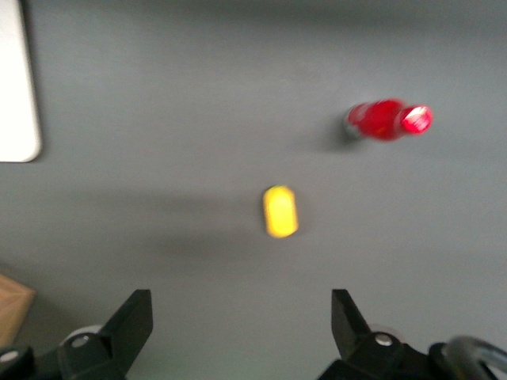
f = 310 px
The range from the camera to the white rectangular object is 48 cm.
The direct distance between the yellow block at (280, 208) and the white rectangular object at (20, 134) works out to 43 cm.
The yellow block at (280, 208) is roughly 5 cm across.
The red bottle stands 18 cm high.
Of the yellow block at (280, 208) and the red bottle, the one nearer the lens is the red bottle.
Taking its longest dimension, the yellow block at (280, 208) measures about 8 cm.
